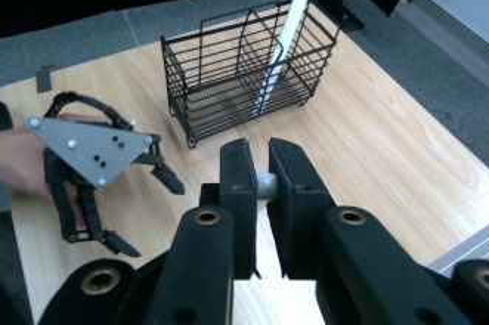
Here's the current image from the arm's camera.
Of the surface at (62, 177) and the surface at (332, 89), the surface at (332, 89) is lower.
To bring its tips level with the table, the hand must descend 28.1 cm.
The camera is 37.9 cm above the table.
